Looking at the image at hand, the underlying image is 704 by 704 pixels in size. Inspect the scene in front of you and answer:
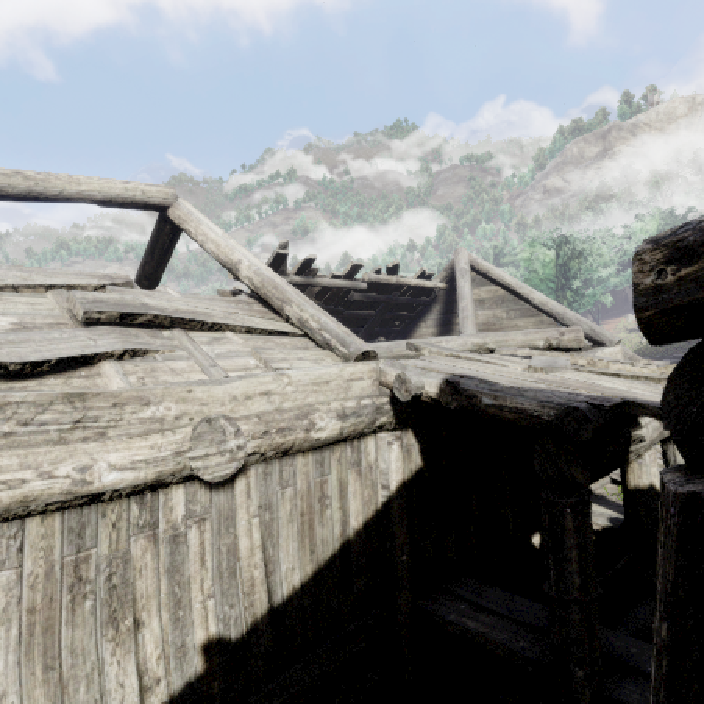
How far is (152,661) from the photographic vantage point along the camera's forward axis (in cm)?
384

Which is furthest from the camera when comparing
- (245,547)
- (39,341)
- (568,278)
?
(568,278)

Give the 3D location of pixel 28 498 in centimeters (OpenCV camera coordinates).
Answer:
(-217, 99, 334)

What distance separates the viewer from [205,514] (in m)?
4.32

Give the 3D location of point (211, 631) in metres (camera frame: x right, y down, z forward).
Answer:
(-1.21, 2.41, 4.20)

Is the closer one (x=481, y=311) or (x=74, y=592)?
(x=74, y=592)

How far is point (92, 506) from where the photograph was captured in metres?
3.71

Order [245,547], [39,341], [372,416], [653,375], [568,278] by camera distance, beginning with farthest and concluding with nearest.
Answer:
[568,278], [653,375], [372,416], [245,547], [39,341]

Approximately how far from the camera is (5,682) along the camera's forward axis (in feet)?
10.6

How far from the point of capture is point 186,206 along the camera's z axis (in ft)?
28.3

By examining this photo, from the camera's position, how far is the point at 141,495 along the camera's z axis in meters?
3.96

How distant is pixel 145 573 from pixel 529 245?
116ft

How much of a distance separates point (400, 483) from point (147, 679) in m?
3.21

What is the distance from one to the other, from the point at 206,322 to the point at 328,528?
102 inches

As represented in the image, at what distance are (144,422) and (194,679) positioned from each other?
2175mm

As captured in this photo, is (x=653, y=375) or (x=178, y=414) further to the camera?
(x=653, y=375)

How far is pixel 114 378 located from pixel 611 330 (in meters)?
51.1

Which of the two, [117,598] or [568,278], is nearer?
[117,598]

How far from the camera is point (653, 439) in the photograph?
19.5 ft

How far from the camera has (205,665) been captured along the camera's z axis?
411 cm

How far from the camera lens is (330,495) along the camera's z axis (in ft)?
17.5

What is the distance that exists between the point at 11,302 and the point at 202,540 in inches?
114

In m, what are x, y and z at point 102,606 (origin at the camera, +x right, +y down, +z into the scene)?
(-1.84, 1.88, 3.61)
